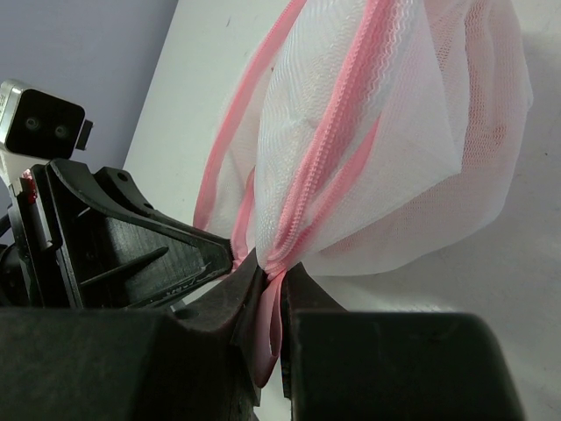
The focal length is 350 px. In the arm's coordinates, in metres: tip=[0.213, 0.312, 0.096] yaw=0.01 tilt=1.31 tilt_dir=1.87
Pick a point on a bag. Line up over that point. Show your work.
Bag: at (366, 146)
Going straight down, the gripper lands at: (366, 271)
Error right in the picture ≈ 0.060 m
Error up in the picture ≈ 0.023 m
Picture right, in the arm's axes = (cos(yaw), sin(yaw)) = (cos(0.01), sin(0.01)) = (1.000, 0.010)
Picture up, in the arm's axes = (-sin(yaw), cos(yaw)) = (-0.010, 1.000)
Move = error right · picture right + error up · picture up = 0.060 · (1.000, 0.010) + 0.023 · (-0.010, 1.000) = (0.060, 0.024) m
Target = tip + move = (0.213, 0.312) + (0.060, 0.024) = (0.273, 0.336) m
Length of the move = √(0.060² + 0.024²) = 0.065 m
Lined up before moving (within 0.02 m)? 0.065 ≥ 0.02, so no
